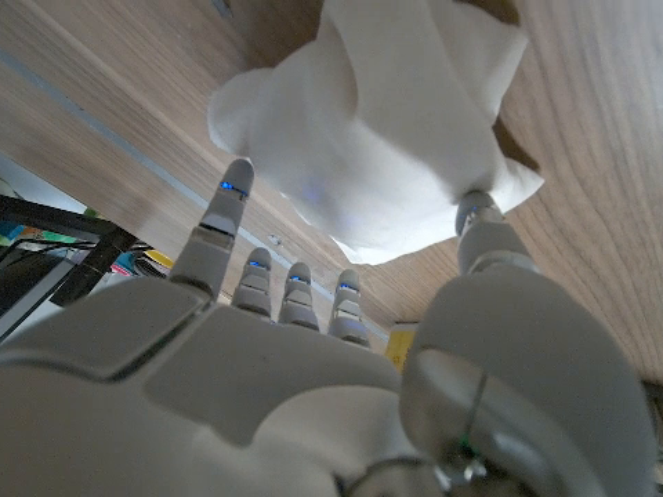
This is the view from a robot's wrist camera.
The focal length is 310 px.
Tell me if the point at x=608, y=173 is nearer to the camera than 300 millimetres. Reply YES or NO.
YES
Let me check the distance from the point at x=44, y=298 to the point at x=608, y=173.
791 millimetres
Depth order question: does the point at x=44, y=298 come after the point at x=460, y=39 going away from the camera? Reply YES or NO.
YES
Depth ordering question: the point at x=618, y=217 in front of the point at x=22, y=170 relative to the camera? Reply YES or NO.
YES
